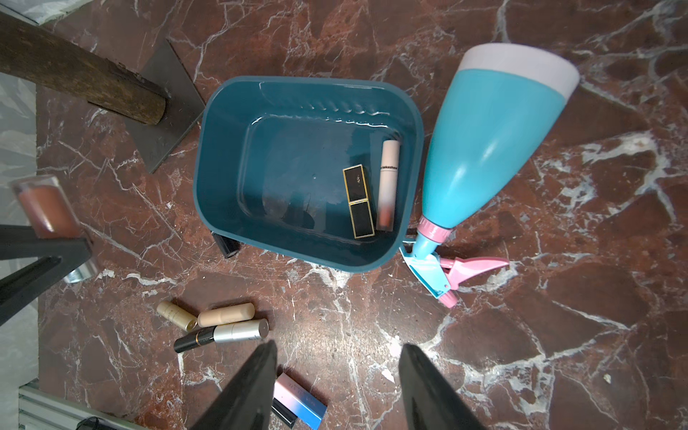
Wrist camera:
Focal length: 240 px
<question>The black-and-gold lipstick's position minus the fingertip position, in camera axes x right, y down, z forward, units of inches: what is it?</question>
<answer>[1.0, -2.6, 6.7]</answer>
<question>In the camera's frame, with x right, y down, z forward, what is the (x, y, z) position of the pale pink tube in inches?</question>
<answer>[2.2, -1.1, 10.2]</answer>
